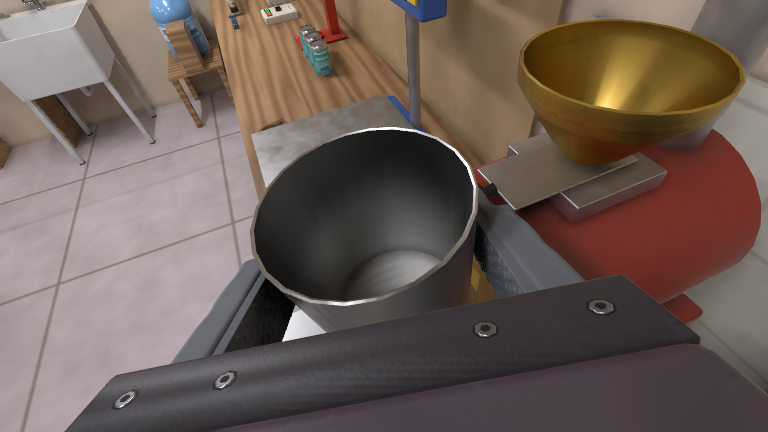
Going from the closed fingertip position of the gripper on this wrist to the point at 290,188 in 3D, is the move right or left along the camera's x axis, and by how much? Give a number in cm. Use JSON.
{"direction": "left", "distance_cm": 3.8}

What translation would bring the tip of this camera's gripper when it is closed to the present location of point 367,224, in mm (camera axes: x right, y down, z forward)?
(-7, 0, 11)

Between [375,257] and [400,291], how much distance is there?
4.44 inches

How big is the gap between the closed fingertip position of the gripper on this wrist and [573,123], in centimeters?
16.7

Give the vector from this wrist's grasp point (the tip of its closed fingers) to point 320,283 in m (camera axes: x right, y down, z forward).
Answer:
(-0.030, 0.029, -0.003)

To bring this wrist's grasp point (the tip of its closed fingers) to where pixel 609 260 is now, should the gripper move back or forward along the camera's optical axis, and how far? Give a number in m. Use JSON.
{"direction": "forward", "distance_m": 0.141}

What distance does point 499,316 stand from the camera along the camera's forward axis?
68 millimetres

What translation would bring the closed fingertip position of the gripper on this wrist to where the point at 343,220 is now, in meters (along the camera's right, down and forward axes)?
(-0.019, -0.002, 0.002)

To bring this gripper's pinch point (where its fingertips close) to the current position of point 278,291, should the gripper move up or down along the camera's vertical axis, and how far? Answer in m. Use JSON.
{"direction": "down", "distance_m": 0.025}

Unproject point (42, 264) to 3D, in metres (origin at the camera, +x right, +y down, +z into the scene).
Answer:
(-1.941, 0.276, 2.056)

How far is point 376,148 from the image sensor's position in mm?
164

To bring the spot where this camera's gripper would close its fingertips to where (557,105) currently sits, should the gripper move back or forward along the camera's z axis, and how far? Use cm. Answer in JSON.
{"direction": "forward", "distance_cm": 7.0}

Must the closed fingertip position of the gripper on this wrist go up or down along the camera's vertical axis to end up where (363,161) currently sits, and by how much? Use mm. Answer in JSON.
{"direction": "up", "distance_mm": 30}

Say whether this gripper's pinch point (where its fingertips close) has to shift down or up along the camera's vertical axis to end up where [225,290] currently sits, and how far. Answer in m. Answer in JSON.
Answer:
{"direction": "down", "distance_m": 0.022}

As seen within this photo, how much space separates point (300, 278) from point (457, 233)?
7.5 centimetres

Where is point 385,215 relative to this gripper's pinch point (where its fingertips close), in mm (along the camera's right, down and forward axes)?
(3, -5, 9)

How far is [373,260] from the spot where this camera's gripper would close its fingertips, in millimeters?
37

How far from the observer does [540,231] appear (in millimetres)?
323

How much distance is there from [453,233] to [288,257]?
0.254 ft

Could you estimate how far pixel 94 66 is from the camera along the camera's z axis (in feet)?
7.495
